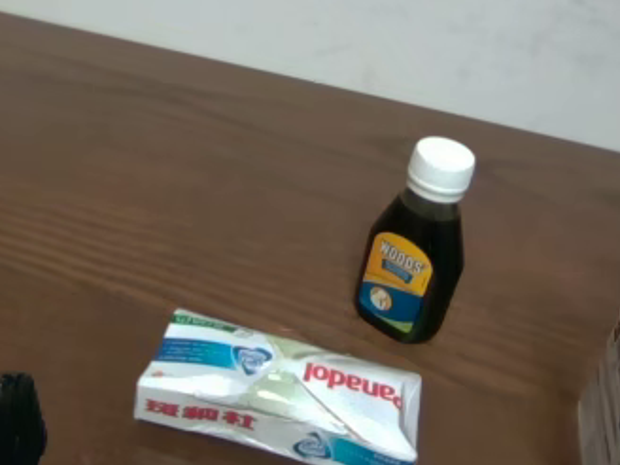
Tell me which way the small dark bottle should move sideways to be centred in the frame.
Left.
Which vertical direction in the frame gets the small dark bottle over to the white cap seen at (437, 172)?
Up.
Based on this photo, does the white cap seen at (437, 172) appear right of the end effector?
Yes.
